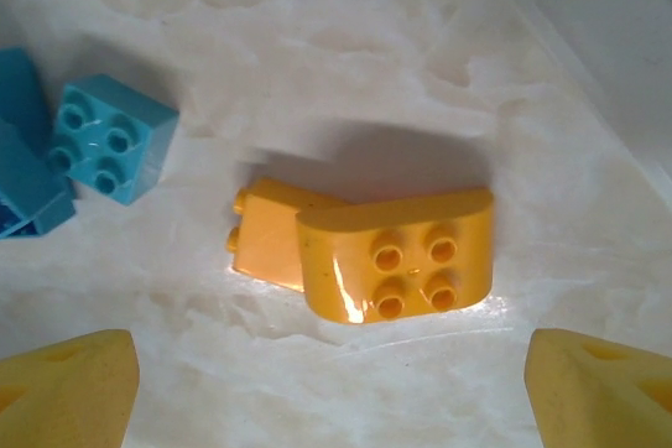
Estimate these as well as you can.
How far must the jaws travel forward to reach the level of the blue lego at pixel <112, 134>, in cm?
7.5
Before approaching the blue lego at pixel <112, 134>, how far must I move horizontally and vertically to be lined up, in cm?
6.9 left / 1.6 up
